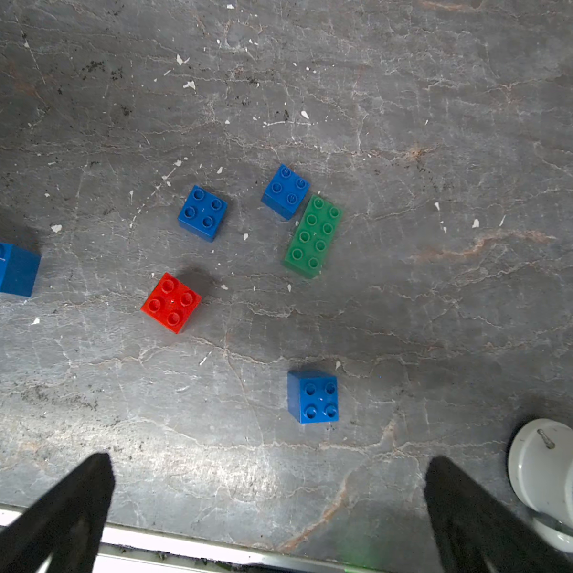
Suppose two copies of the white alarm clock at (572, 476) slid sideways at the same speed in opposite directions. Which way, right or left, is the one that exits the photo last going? left
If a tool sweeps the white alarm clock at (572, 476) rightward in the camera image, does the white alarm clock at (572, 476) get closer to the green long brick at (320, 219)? no
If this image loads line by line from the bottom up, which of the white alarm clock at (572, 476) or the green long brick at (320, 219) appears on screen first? the white alarm clock
